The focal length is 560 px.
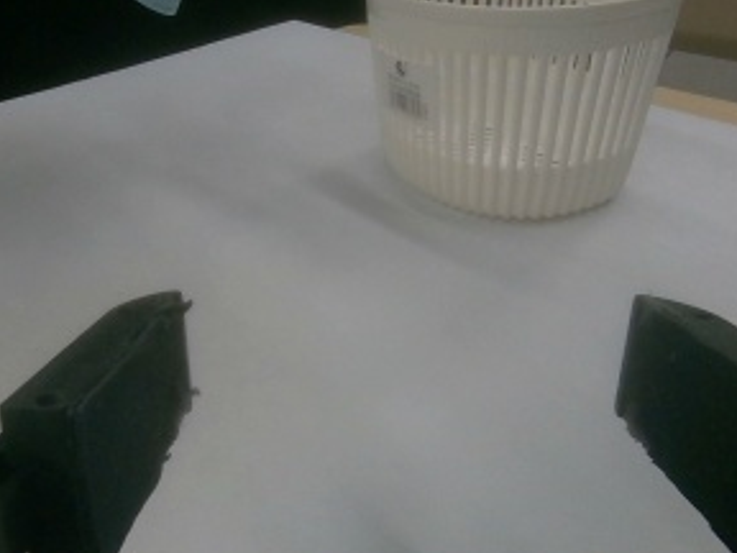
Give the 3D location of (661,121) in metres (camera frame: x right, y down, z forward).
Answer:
(0.191, -0.101, 0.369)

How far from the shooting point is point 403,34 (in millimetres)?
258

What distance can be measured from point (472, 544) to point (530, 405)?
5.6 centimetres

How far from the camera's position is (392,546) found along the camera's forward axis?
6.29 inches

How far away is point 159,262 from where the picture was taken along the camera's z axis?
0.28 m

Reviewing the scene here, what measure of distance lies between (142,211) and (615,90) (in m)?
0.25

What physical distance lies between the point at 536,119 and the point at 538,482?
0.525 feet

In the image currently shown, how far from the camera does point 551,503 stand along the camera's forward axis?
16.8 cm

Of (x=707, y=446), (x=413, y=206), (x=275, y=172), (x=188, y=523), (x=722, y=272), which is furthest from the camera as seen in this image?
(x=275, y=172)

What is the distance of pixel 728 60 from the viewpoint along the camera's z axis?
1.46 m

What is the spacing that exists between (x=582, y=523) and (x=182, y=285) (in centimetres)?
19.2

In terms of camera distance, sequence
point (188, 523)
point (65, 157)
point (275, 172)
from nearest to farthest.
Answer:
point (188, 523)
point (275, 172)
point (65, 157)

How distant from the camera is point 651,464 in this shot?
17.6cm

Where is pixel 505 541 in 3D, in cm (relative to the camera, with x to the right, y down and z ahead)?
(3.9, 7.6, 16.0)

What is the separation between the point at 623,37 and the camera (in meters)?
0.23

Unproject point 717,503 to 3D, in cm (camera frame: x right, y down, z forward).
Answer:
(5.0, 3.2, 8.0)

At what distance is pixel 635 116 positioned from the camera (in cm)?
26.8

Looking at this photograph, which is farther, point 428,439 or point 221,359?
point 221,359

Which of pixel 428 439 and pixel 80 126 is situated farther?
pixel 80 126

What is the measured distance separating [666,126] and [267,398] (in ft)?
1.03

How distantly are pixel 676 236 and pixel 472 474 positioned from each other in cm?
17.0

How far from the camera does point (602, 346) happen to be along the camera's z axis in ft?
0.71

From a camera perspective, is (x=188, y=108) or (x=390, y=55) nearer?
(x=390, y=55)
